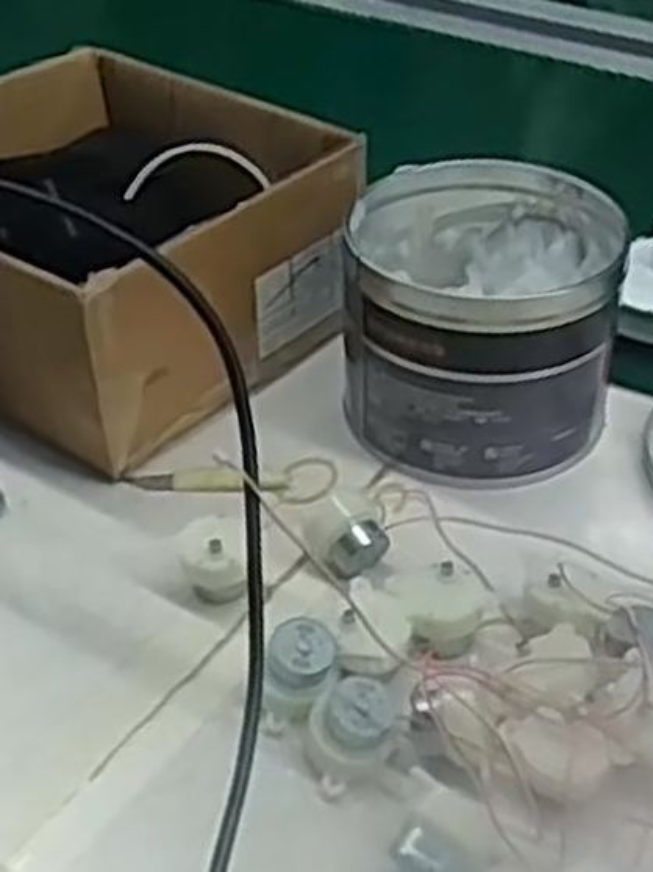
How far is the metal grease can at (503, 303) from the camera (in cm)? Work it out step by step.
Edges: (486, 159), (486, 486)
True size ≈ 15.3 cm
Size in pixels = 486 - 159 = 327 px
Focal length ≈ 1200 px
Depth = focal length · true size / size in pixels = 1200 · 15.3 / 327 = 56.1 cm
